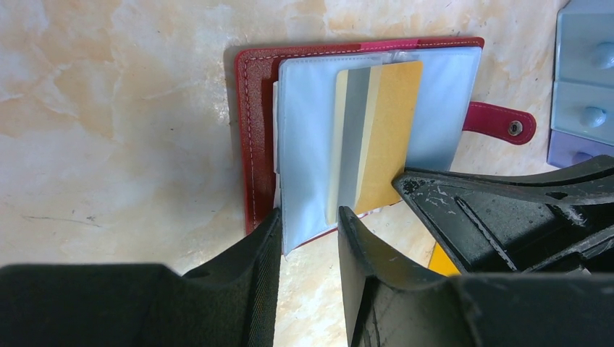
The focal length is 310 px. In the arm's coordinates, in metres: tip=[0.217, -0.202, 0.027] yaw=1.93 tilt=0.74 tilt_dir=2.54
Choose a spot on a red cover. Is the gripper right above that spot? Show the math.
Red cover: at (256, 61)
Going straight down, the gripper lands at: (303, 207)
Gap right in the image: about -0.019 m
Gap up in the image: about 0.070 m
Image right, in the arm's axes = (cos(yaw), sin(yaw)) = (cos(1.93), sin(1.93)) = (-0.352, 0.936)
Image up, in the arm's axes = (-sin(yaw), cos(yaw)) = (-0.936, -0.352)
Move = gap right * image right + gap up * image up = -0.019 * (-0.352, 0.936) + 0.070 * (-0.936, -0.352) = (-0.059, -0.042) m
New position = tip + move = (0.217, -0.202) + (-0.059, -0.042) = (0.158, -0.244) m
Length of the move = sqrt((-0.059)^2 + (-0.042)^2) = 0.072 m
Lined up (within 0.02 m)? 0.072 >= 0.02, so no
